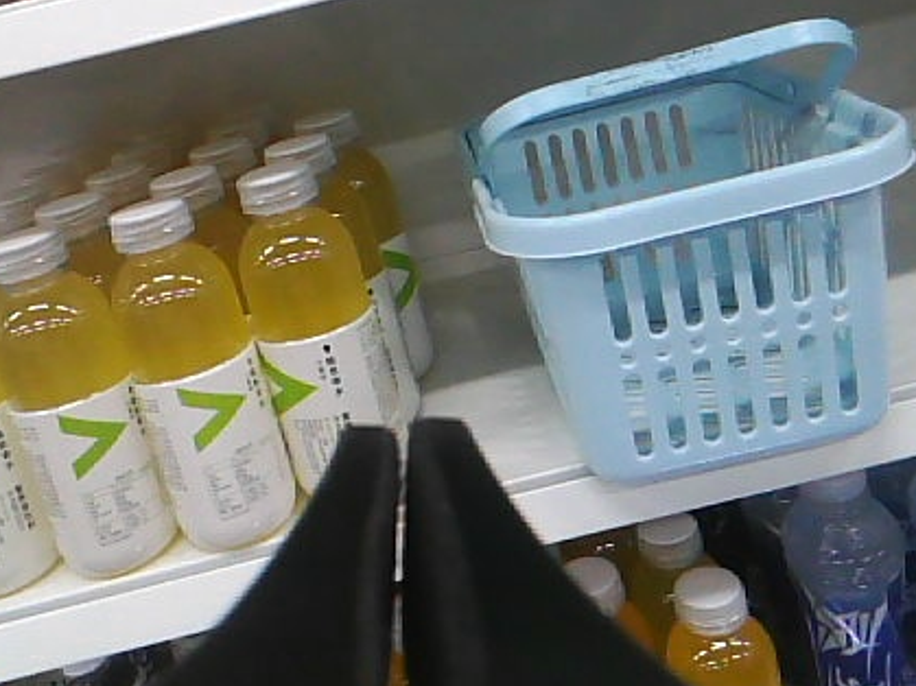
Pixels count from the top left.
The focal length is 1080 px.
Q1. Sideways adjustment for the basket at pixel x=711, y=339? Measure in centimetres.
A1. right by 15.0 centimetres

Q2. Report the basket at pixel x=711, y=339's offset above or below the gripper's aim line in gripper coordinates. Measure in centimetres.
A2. down by 16.0 centimetres

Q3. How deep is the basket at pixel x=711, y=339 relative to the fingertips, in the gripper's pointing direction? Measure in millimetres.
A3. 345 millimetres

